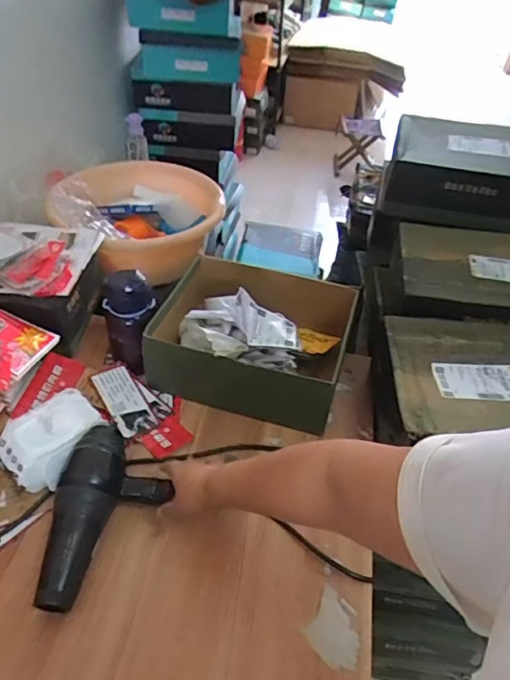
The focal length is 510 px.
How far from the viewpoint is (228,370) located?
0.806m

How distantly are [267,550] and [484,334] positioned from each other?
49.7 cm

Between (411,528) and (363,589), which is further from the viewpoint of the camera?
(363,589)

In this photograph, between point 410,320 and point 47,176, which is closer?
point 410,320

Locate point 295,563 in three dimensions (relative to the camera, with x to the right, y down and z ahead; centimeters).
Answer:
(5.4, 30.3, 69.7)

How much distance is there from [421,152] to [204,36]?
0.876 meters

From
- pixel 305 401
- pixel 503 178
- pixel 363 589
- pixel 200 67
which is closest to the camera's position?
pixel 363 589

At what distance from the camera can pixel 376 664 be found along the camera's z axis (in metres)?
1.161

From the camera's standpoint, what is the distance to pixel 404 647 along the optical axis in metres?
1.091

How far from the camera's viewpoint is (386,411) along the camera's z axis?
753 millimetres

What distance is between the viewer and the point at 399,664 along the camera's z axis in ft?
3.773

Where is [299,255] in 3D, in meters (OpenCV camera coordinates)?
(0.165, -0.316, 1.917)

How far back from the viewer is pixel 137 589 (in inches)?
26.02

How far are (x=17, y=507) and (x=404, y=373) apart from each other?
605 millimetres

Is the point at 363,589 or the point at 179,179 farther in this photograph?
the point at 179,179

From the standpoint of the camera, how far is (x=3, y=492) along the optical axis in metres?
0.750

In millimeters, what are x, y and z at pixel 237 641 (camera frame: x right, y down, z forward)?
(-21, 369, 629)

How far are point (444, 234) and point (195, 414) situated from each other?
624 mm

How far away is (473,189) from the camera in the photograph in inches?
42.19

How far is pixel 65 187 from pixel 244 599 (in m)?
0.998

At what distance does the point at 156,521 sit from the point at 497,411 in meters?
0.514

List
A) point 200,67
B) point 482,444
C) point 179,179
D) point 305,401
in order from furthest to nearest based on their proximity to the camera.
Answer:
point 200,67, point 179,179, point 305,401, point 482,444

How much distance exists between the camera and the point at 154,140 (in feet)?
6.229
